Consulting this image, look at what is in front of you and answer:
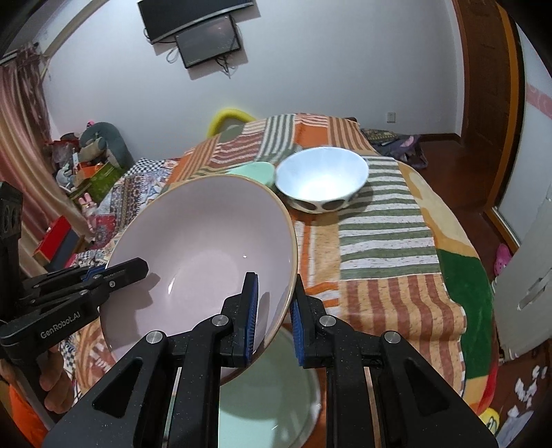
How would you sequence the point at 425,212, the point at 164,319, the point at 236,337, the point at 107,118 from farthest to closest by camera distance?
the point at 107,118 → the point at 425,212 → the point at 164,319 → the point at 236,337

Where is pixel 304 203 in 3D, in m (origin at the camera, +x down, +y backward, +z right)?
(-0.034, -0.283, 0.046)

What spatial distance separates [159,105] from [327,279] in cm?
165.5

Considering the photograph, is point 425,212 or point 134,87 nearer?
point 425,212

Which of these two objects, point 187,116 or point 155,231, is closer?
point 155,231

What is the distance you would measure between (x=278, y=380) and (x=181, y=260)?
0.147 m

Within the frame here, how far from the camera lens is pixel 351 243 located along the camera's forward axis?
0.828 ft

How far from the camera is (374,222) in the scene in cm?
26.2

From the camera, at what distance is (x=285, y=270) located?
11.1 centimetres

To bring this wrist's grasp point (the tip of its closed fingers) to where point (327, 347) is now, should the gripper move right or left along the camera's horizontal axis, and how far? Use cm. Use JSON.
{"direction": "right", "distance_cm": 2.0}

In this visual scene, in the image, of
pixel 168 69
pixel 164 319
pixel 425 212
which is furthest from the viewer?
pixel 168 69

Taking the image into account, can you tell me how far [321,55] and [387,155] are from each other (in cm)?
81.8

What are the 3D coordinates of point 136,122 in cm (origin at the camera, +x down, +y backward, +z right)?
(-84.5, -129.1, -105.8)

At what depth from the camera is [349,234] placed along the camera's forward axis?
0.262 meters

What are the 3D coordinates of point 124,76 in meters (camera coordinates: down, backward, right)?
(-1.149, -1.005, -1.094)

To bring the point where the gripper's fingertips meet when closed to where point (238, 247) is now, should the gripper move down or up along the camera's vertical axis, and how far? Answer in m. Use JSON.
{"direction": "up", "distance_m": 0.022}

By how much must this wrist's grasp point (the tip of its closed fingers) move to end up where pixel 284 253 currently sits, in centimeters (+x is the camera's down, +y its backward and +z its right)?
(-2.3, 1.3, 0.7)

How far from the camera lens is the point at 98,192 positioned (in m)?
1.172

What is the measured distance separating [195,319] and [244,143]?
2.064 ft

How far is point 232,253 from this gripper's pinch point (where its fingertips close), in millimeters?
48

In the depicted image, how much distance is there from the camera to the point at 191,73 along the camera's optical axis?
110.6cm

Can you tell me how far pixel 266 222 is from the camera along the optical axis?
0.136m

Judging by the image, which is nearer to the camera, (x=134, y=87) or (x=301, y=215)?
(x=301, y=215)

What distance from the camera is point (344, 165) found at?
0.333m

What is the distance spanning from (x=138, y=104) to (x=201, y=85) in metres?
0.534

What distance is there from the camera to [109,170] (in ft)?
4.194

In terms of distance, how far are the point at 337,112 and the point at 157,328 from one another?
165.4 cm
